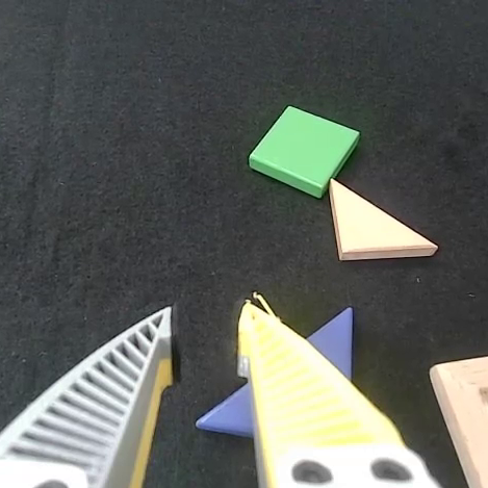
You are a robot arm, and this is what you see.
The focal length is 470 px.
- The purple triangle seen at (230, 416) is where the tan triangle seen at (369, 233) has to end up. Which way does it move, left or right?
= left
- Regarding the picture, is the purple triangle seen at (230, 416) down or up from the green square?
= down
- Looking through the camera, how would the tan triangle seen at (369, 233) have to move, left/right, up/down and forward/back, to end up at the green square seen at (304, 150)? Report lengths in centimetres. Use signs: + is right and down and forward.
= [-2.0, -3.6, 2.3]
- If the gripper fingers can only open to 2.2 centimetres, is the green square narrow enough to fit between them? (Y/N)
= N
